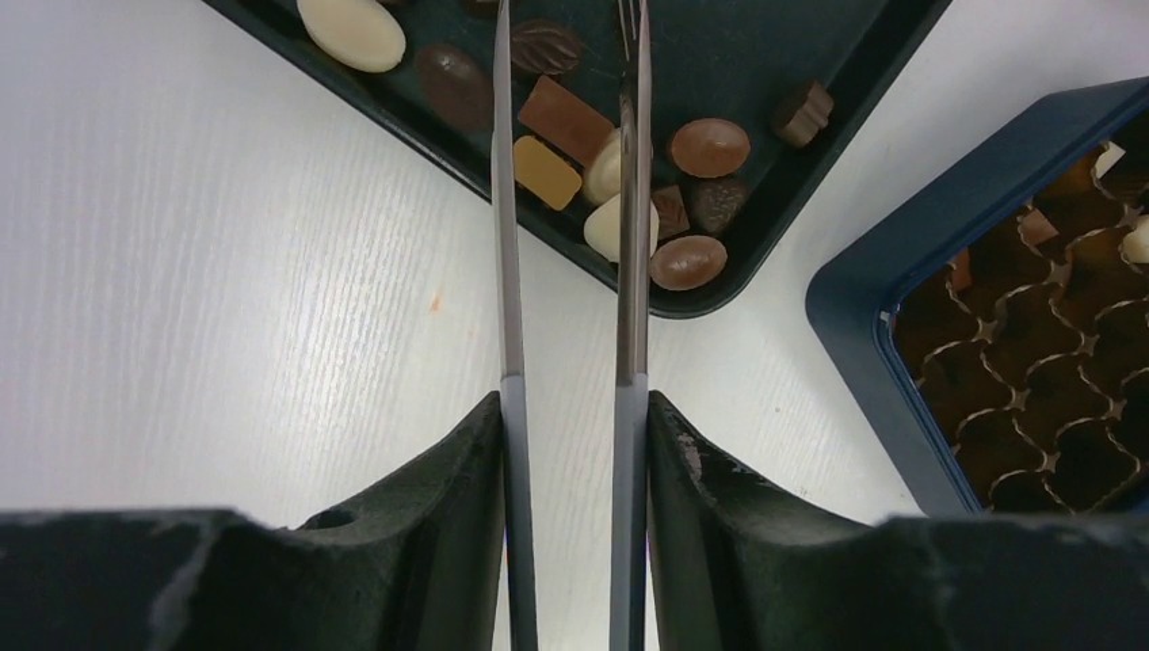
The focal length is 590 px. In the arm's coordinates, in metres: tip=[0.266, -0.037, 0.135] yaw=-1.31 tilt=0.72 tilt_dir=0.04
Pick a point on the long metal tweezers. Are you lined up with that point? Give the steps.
Long metal tweezers: at (512, 387)
Where the gripper would land if it went straight down: (529, 318)
Gap right in the picture: about -0.016 m
Gap up in the picture: about 0.005 m, after correcting for the viewing angle (in raw pixels, the point is below the landing spot)
Picture right, in the arm's axes = (cos(yaw), sin(yaw)) = (cos(-1.31), sin(-1.31)) = (0.258, -0.966)
Picture up, in the arm's axes = (-sin(yaw), cos(yaw)) = (0.966, 0.258)
Move = gap right * picture right + gap up * picture up = -0.016 * (0.258, -0.966) + 0.005 * (0.966, 0.258) = (0.001, 0.017) m
New position = tip + move = (0.266, -0.037) + (0.001, 0.017) = (0.267, -0.020) m
Length of the move = sqrt(0.001^2 + 0.017^2) = 0.017 m
Lined up (within 0.02 m)? 0.017 < 0.02, so yes
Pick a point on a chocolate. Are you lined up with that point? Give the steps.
Chocolate: at (453, 77)
Where the gripper would land if it went straight down: (529, 318)
Gap right in the picture: about -0.029 m
Gap up in the picture: about 0.100 m
Picture right, in the arm's axes = (cos(yaw), sin(yaw)) = (cos(-1.31), sin(-1.31)) = (0.258, -0.966)
Picture up, in the arm's axes = (-sin(yaw), cos(yaw)) = (0.966, 0.258)
Move = gap right * picture right + gap up * picture up = -0.029 * (0.258, -0.966) + 0.100 * (0.966, 0.258) = (0.089, 0.054) m
New position = tip + move = (0.266, -0.037) + (0.089, 0.054) = (0.355, 0.017) m
Length of the move = sqrt(0.089^2 + 0.054^2) = 0.104 m
Lined up (within 0.02 m)? 0.104 >= 0.02, so no
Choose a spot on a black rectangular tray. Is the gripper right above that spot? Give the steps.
Black rectangular tray: at (736, 50)
Where the gripper would land if it went straight down: (529, 318)
Gap right in the picture: about 0.096 m
Gap up in the picture: about 0.118 m
Picture right, in the arm's axes = (cos(yaw), sin(yaw)) = (cos(-1.31), sin(-1.31)) = (0.258, -0.966)
Picture up, in the arm's axes = (-sin(yaw), cos(yaw)) = (0.966, 0.258)
Move = gap right * picture right + gap up * picture up = 0.096 * (0.258, -0.966) + 0.118 * (0.966, 0.258) = (0.139, -0.062) m
New position = tip + move = (0.266, -0.037) + (0.139, -0.062) = (0.405, -0.099) m
Length of the move = sqrt(0.139^2 + (-0.062)^2) = 0.152 m
Lined up (within 0.02 m)? 0.152 >= 0.02, so no
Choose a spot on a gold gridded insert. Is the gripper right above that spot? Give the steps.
Gold gridded insert: at (1023, 324)
Where the gripper would land if it went straight down: (529, 318)
Gap right in the picture: about 0.247 m
Gap up in the picture: about -0.009 m
Picture right, in the arm's axes = (cos(yaw), sin(yaw)) = (cos(-1.31), sin(-1.31)) = (0.258, -0.966)
Picture up, in the arm's axes = (-sin(yaw), cos(yaw)) = (0.966, 0.258)
Move = gap right * picture right + gap up * picture up = 0.247 * (0.258, -0.966) + (-0.009) * (0.966, 0.258) = (0.055, -0.241) m
New position = tip + move = (0.266, -0.037) + (0.055, -0.241) = (0.321, -0.278) m
Length of the move = sqrt(0.055^2 + (-0.241)^2) = 0.247 m
Lined up (within 0.02 m)? 0.247 >= 0.02, so no
